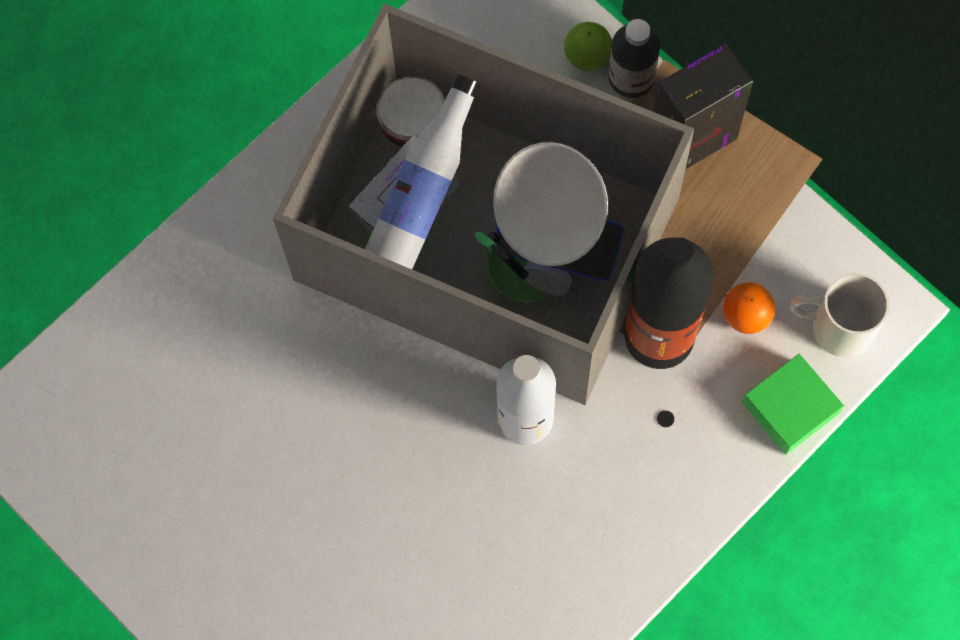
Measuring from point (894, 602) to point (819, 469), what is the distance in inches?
9.40

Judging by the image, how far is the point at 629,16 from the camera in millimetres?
3331

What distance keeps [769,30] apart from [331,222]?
2.847 ft

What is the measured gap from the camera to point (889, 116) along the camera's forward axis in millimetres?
2865

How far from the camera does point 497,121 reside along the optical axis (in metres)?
2.47

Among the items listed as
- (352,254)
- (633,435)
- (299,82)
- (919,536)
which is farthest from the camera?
(299,82)

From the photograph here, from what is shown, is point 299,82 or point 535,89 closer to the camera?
point 535,89

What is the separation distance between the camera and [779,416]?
2334 mm

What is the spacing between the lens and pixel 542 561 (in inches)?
91.41

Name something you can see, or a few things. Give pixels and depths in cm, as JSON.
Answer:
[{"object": "bolt", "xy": [510, 260], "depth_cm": 228.8}]

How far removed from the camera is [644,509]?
2.34 meters

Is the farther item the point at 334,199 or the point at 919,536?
the point at 919,536

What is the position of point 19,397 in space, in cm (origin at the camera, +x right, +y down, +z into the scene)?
(-57.0, 9.6, 239.6)

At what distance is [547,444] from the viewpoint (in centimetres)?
236.6

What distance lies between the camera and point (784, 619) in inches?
119.16

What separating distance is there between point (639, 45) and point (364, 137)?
1.196ft

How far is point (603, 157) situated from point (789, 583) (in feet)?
3.07

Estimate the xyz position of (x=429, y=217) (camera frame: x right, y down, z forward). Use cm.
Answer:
(-5.9, -11.9, 224.6)
